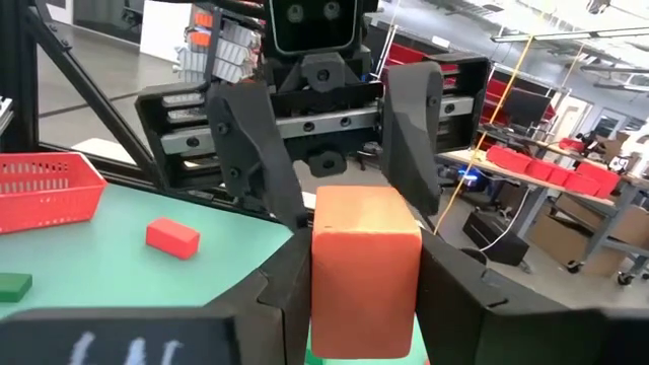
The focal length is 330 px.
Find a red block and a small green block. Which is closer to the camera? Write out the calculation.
Red block: pixel (172, 237), depth: about 40.4 cm
Small green block: pixel (14, 282), depth: about 30.0 cm
Comparison: 30.0 < 40.4
Answer: small green block
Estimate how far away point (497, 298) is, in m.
0.060
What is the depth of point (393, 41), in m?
3.743
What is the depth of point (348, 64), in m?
0.185
